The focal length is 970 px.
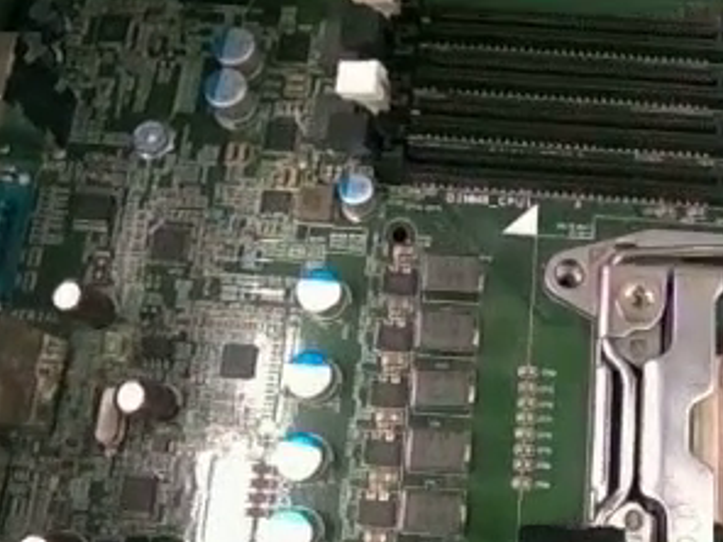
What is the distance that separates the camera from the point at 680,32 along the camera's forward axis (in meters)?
0.184

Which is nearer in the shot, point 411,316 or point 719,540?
point 719,540

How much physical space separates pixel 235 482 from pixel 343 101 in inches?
2.87

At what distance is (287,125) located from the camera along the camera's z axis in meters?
0.191

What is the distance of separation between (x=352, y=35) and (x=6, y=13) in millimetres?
71

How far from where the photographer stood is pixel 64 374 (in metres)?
0.185

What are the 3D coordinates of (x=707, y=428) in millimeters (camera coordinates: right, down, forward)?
(59, 27, 162)

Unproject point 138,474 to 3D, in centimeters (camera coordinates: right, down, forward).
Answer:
(-3.8, 3.5, 17.9)

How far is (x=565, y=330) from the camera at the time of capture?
17.5cm

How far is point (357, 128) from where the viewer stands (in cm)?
16.9

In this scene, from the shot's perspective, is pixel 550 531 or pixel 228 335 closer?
pixel 550 531

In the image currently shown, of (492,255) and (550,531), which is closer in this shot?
(550,531)

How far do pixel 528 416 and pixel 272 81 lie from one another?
0.269 ft

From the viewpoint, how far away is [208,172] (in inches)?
7.54

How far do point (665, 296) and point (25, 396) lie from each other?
0.363 feet

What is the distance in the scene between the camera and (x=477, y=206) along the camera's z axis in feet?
0.600

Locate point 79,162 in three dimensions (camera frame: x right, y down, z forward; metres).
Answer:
(-0.053, -0.021, 0.195)

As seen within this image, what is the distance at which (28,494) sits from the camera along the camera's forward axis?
0.592 feet

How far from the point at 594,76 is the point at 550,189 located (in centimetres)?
2.4

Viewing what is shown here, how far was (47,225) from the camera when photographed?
192mm
